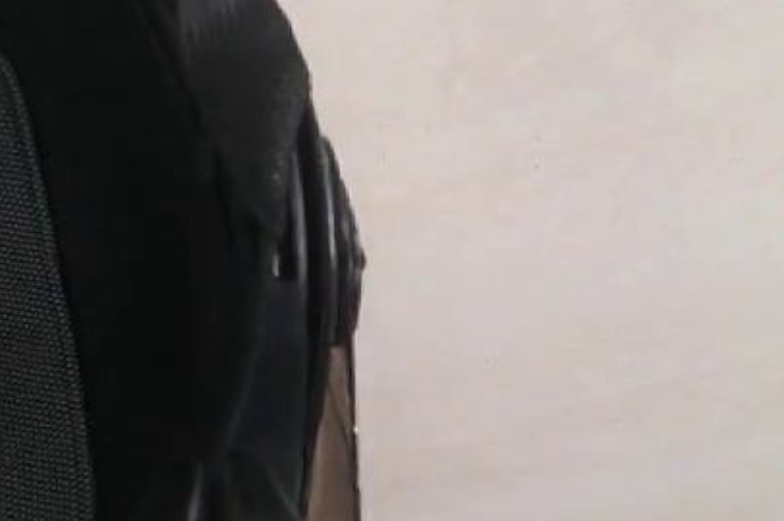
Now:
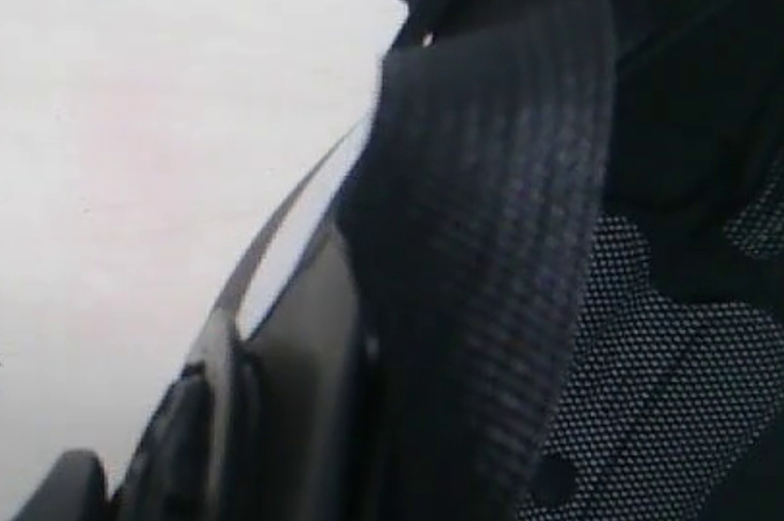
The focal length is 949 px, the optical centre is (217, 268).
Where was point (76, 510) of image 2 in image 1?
on the gripper
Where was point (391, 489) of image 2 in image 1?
on the gripper
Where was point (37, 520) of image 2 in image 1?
on the gripper
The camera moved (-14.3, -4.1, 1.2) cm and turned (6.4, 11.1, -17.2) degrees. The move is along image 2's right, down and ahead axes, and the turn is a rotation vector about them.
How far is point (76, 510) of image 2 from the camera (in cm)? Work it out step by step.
Match in image 1: it moves with the camera, so can't triangulate
Depth ≈ 9.8 cm
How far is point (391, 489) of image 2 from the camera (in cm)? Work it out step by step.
Match in image 1: it moves with the camera, so can't triangulate
Depth ≈ 8.2 cm
